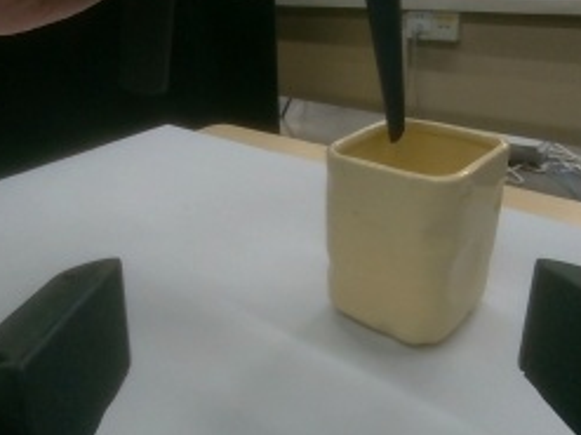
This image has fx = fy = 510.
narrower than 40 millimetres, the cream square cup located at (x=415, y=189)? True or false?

false

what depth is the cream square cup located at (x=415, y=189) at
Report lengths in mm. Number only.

248

